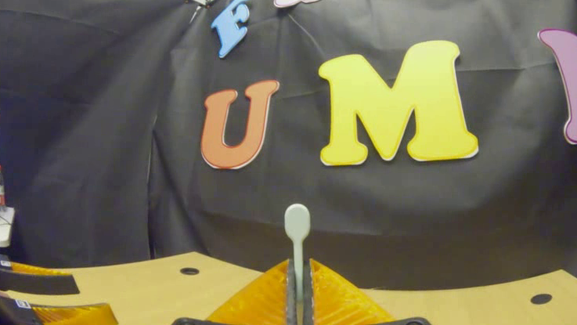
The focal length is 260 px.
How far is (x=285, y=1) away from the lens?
32.17 inches

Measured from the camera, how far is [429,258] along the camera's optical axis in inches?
17.55

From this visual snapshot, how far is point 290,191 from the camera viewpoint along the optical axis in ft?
2.160

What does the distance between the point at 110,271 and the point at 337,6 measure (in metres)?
1.208

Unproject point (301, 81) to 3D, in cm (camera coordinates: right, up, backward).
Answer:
(3.8, 27.4, -71.6)

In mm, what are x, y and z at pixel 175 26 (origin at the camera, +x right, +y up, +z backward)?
(-613, 798, -1048)

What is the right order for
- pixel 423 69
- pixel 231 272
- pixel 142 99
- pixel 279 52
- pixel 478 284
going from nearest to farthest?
pixel 478 284, pixel 423 69, pixel 231 272, pixel 279 52, pixel 142 99

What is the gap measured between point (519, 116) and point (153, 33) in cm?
147.0

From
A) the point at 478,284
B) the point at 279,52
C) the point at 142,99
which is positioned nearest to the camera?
the point at 478,284

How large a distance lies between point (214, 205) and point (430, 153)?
64.0 cm

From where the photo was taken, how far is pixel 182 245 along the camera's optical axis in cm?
81.7

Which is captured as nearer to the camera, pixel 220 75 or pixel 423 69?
pixel 423 69

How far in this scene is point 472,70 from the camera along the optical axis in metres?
0.433

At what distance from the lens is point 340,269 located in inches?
21.89

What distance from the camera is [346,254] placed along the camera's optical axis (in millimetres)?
549

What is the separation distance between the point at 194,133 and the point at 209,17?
781mm

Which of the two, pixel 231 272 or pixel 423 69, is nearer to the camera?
pixel 423 69

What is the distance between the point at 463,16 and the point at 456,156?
45.5cm

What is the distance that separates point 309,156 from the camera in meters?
0.652

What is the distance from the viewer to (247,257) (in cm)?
70.1

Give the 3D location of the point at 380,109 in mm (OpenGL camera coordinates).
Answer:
(221, 144, -564)

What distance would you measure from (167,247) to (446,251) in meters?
0.903

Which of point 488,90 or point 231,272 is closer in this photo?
point 488,90
